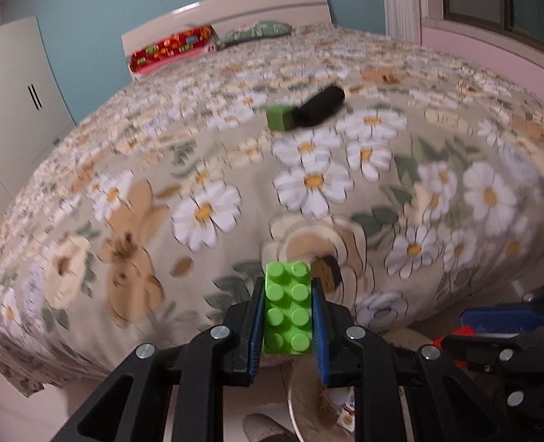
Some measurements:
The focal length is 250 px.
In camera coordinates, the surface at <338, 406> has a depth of 42.0 cm.
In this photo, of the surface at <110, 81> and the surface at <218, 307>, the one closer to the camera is the surface at <218, 307>.
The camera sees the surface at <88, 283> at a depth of 19.1 cm.
